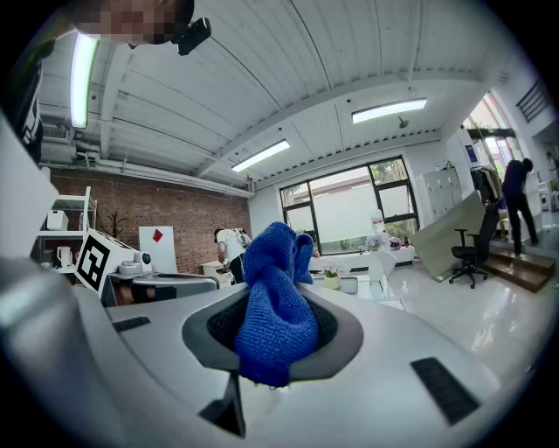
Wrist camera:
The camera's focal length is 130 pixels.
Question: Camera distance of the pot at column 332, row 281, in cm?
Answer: 76.9 cm.

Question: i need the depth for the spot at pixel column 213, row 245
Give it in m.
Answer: 3.071 m.

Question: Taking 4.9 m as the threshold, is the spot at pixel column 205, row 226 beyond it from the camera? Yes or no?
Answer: No.

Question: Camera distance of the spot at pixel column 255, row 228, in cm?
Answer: 438.9 cm.

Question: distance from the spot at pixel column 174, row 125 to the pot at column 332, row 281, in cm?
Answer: 270.3 cm.

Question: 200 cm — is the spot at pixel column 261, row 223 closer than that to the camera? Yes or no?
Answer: No.

